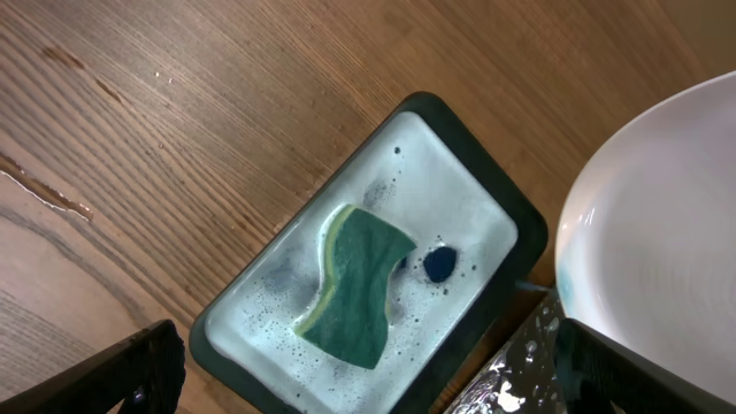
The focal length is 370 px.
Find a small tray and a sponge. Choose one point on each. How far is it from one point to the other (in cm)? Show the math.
Small tray: at (461, 131), depth ≈ 35.3 cm
Sponge: at (358, 286), depth ≈ 28.9 cm
Difference in the image plane ≈ 16.4 cm
Depth difference = 35.3 - 28.9 = 6.4 cm
Distance = sqrt(difference in the image plane^2 + depth difference^2) = sqrt(16.4^2 + 6.4^2) = 17.6 cm
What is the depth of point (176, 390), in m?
0.095
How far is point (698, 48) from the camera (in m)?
0.463
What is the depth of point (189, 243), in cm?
28.4
